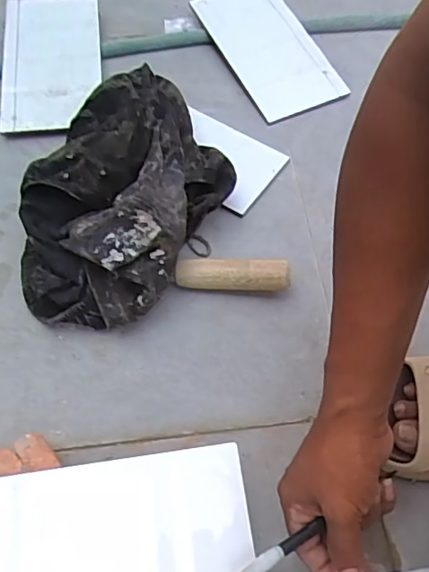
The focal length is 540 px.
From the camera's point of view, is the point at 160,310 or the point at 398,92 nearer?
the point at 398,92

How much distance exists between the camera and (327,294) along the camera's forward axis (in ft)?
1.934

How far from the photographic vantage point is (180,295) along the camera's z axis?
58.1 cm

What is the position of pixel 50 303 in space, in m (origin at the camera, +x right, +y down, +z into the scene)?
(-0.162, 0.017, 0.536)

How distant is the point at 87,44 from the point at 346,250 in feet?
1.745

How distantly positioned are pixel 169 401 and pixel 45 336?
0.146 m

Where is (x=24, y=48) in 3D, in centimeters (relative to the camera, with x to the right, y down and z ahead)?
(-24.9, -31.0, 71.3)

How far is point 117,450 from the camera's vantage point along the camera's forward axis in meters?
0.500

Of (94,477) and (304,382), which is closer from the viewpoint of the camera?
(94,477)

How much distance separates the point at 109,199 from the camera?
0.570 meters

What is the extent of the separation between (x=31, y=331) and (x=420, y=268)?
0.389m

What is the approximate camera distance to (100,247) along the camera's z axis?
503mm

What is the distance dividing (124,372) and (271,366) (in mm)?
149

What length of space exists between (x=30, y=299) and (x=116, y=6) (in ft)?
1.612

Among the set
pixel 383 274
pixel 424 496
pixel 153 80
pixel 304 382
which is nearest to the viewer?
pixel 383 274

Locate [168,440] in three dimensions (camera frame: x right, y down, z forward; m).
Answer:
(-0.044, 0.146, 0.506)

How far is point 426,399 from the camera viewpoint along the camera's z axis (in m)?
0.465

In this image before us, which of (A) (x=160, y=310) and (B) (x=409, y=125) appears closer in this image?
(B) (x=409, y=125)

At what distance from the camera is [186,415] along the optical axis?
1.699 feet

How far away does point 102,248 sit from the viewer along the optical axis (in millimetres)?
503

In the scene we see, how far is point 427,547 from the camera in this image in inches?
18.12

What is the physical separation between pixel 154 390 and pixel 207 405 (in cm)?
5.4

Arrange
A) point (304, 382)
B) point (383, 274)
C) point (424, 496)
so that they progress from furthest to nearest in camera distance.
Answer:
point (304, 382) > point (424, 496) > point (383, 274)
